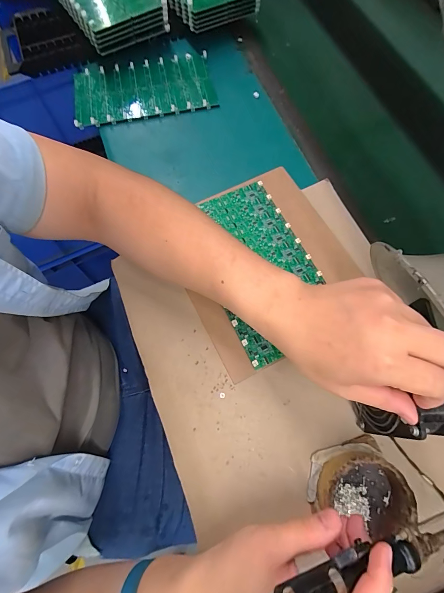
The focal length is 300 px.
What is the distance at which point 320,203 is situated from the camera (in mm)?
463

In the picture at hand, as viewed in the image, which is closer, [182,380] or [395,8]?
[182,380]

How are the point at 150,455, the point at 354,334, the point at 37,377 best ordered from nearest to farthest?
the point at 354,334, the point at 37,377, the point at 150,455

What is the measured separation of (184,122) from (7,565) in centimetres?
61.6

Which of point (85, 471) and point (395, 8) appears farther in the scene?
point (395, 8)

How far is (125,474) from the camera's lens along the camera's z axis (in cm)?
46.6

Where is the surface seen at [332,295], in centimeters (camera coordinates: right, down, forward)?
(8.8, -0.1, 24.2)

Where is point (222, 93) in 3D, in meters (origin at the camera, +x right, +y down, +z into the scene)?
(0.001, -0.365, 0.547)

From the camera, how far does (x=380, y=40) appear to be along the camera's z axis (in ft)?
2.380

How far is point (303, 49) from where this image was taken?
61.6cm

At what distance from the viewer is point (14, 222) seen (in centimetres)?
28.3

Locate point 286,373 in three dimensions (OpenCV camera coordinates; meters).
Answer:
(0.079, 0.093, 0.370)

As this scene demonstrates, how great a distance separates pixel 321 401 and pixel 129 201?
0.310 m

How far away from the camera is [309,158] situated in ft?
1.616

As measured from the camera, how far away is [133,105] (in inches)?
21.53

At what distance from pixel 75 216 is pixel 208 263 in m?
0.158

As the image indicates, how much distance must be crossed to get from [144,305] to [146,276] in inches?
1.74

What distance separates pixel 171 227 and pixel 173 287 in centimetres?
12.6

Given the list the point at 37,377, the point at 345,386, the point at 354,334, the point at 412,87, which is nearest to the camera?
the point at 354,334

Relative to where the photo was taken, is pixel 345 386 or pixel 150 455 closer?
pixel 345 386

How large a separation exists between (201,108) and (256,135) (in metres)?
0.116

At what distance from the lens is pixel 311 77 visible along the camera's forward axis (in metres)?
0.623

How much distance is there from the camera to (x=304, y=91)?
0.623 meters
